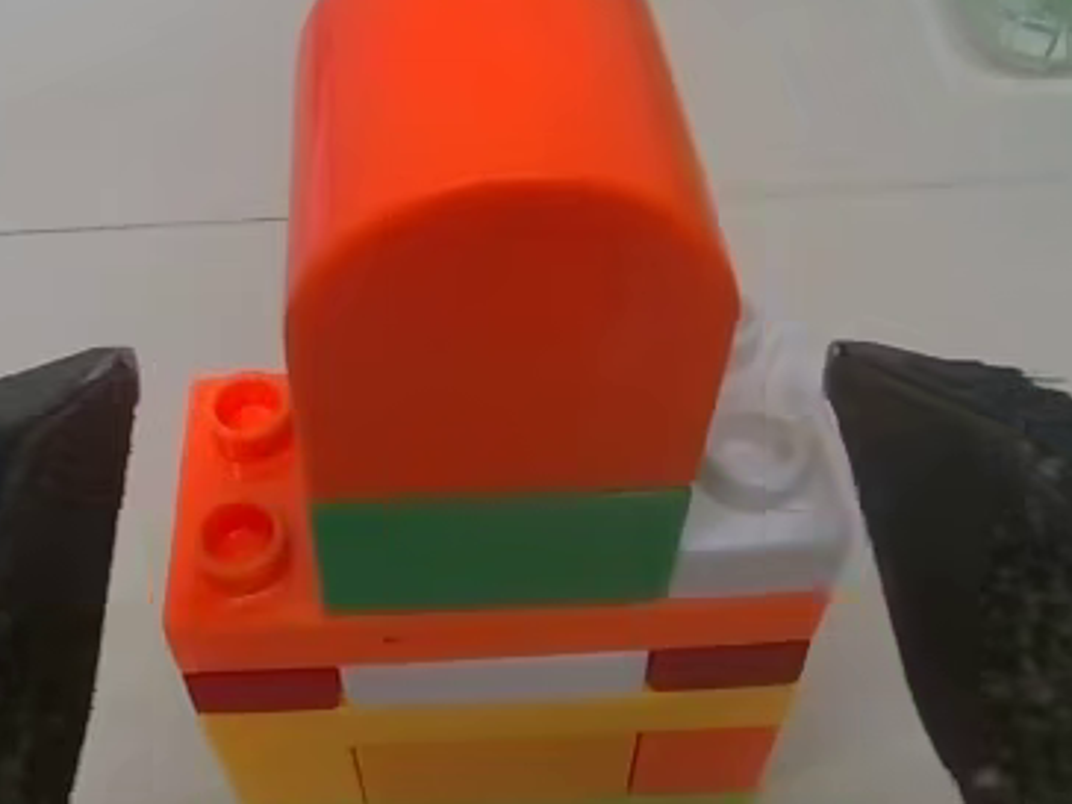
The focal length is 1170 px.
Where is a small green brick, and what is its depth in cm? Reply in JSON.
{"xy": [437, 552], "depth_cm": 10.4}
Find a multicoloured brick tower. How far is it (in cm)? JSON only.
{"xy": [478, 596], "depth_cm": 11.0}
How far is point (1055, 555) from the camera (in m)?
0.067
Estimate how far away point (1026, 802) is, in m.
0.072
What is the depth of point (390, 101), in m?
0.082
